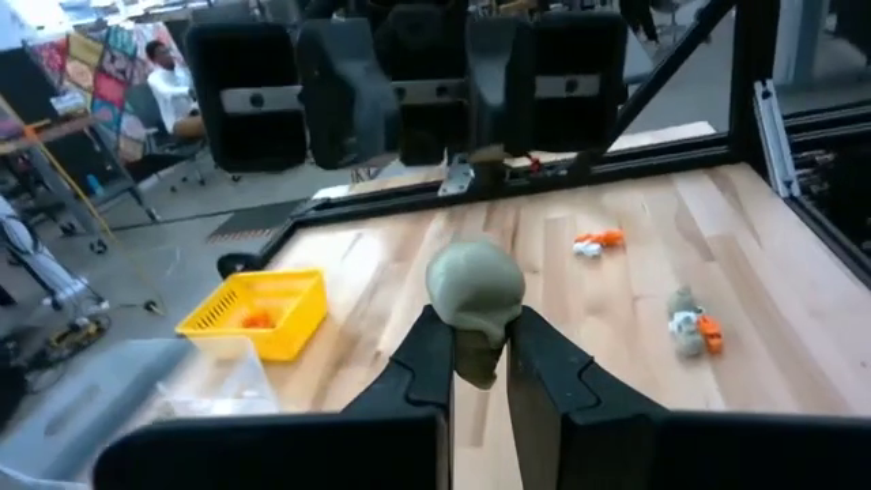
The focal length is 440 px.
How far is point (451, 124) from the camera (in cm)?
20.7
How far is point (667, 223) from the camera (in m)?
0.529
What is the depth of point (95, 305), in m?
2.874
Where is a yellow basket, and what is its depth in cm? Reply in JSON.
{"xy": [240, 293], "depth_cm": 59.1}
